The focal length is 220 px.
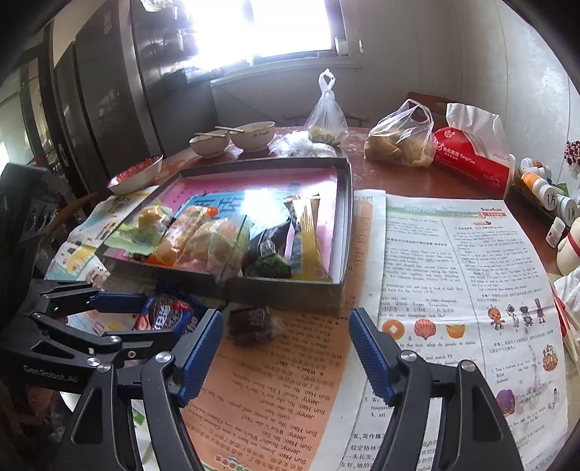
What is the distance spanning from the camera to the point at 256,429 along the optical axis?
110 millimetres

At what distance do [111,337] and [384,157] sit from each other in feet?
1.48

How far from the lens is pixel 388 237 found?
0.22 meters

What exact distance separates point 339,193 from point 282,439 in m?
0.26

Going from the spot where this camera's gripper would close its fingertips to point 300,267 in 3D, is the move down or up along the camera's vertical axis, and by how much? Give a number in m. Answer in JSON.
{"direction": "up", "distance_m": 0.026}

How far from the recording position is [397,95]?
35.23 inches

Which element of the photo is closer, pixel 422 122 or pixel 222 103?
pixel 422 122

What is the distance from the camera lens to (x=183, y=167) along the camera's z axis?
0.51 m

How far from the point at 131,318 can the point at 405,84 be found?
1451mm

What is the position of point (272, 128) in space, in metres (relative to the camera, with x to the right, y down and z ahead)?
(-0.035, -0.293, 0.460)

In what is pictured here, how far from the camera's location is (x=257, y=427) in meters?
0.11

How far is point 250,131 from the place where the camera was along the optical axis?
43.1 cm

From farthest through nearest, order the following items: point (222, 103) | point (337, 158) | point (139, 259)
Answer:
point (222, 103), point (337, 158), point (139, 259)

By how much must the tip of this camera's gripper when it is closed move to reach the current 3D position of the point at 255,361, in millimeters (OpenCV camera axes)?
(-24, 42, 17)

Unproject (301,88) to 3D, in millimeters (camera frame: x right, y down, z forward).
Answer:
(82, -953, 1023)

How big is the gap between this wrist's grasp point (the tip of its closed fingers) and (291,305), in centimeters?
3.8

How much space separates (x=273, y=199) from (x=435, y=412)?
0.28 m

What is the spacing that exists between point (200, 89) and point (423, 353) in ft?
4.81

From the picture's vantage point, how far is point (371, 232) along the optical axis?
226 millimetres

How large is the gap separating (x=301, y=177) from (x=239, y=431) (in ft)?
1.01

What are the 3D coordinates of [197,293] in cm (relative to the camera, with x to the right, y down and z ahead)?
(-8.3, 3.7, 19.2)

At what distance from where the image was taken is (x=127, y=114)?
648mm

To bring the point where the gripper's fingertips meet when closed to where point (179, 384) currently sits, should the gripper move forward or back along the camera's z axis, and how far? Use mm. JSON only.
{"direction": "back", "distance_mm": 66}

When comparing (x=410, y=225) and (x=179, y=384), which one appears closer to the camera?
(x=179, y=384)

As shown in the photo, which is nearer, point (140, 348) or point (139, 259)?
point (140, 348)

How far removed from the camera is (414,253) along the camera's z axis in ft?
0.66

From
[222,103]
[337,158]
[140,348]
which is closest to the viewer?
[140,348]
